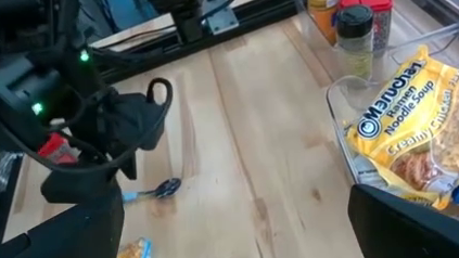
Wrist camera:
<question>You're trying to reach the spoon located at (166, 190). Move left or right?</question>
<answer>left</answer>
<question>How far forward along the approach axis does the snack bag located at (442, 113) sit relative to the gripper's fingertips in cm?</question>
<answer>22.1</answer>
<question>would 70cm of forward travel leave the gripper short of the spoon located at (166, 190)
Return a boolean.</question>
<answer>false</answer>
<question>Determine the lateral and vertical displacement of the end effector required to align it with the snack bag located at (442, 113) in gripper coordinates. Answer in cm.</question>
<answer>20.4 right; 3.1 down</answer>
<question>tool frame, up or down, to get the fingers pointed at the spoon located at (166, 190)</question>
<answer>down</answer>
